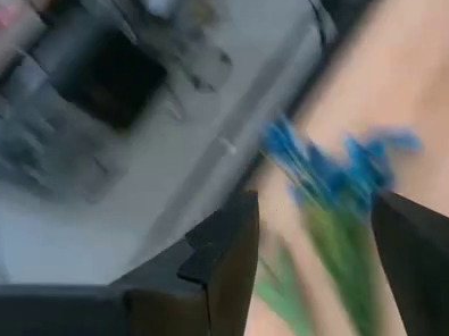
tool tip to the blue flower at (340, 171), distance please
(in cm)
The fingertips are 20.4 cm from the blue flower at (340, 171).
